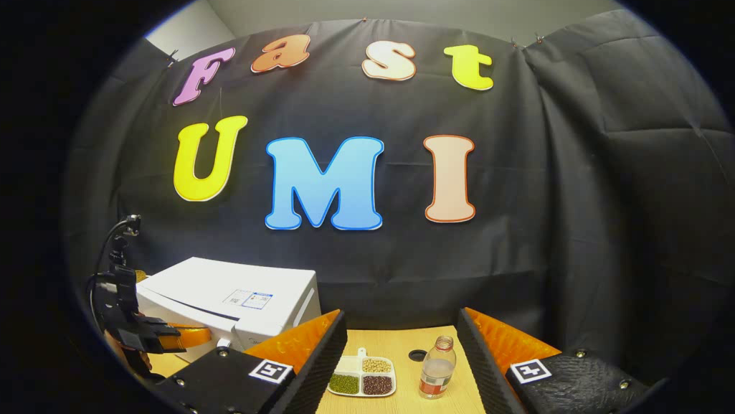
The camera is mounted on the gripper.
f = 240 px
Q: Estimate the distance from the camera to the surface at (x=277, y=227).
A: 62.6 cm
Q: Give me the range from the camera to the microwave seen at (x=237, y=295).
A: 36.5 cm
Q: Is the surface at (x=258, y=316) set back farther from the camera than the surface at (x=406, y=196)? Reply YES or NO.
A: NO
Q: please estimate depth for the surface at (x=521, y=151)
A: 61.7 cm
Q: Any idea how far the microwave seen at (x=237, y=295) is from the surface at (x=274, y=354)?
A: 37.5 cm
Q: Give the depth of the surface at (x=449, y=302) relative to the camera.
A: 60.6 cm
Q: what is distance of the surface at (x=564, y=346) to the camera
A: 40.5 cm
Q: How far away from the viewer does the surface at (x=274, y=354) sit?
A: 7.9 cm
